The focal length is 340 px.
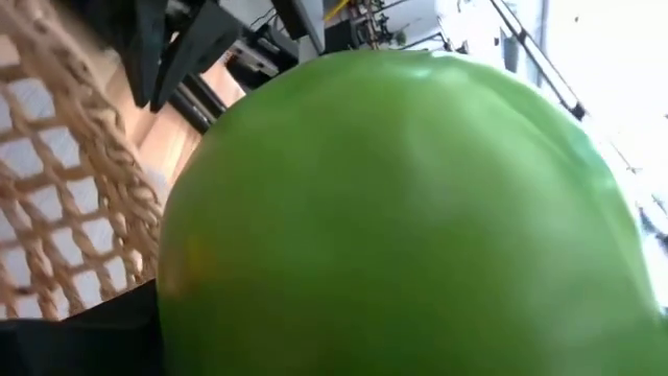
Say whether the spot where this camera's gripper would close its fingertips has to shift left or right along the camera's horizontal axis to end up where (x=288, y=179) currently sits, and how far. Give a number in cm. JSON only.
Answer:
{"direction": "left", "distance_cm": 1.8}

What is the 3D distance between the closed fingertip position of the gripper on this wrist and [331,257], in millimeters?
59

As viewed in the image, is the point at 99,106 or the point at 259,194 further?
the point at 99,106

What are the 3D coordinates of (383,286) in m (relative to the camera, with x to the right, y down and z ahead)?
(0.008, 0.014, 0.050)

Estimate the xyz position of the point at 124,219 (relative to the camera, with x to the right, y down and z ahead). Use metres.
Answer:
(-0.104, 0.015, 0.168)

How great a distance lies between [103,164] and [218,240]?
0.447 ft

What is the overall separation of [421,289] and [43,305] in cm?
22.6

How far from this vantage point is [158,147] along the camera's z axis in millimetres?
413

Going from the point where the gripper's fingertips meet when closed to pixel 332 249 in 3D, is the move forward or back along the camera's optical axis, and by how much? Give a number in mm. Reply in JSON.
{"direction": "back", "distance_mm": 57}

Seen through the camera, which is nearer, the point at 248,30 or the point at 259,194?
the point at 259,194

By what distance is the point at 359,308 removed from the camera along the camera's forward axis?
50 millimetres

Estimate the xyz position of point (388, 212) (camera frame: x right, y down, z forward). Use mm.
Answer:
(9, 4, 52)

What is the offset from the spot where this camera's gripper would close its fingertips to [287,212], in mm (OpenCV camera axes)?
(-18, -15, -55)

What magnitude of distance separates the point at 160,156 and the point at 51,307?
25.7cm

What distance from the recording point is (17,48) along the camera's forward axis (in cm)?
13.0

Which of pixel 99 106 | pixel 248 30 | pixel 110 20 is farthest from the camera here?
pixel 248 30

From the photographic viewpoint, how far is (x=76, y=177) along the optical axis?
0.541 feet

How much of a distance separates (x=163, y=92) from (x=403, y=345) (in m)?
0.198

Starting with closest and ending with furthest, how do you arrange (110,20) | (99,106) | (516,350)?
(516,350) < (99,106) < (110,20)

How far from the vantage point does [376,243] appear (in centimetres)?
5.1

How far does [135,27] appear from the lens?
195 mm

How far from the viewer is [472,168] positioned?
0.053m

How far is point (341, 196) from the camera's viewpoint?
0.175 feet

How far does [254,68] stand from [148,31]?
0.342 ft

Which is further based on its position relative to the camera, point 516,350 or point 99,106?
point 99,106

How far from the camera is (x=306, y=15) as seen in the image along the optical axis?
72.6cm

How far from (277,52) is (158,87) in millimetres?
111
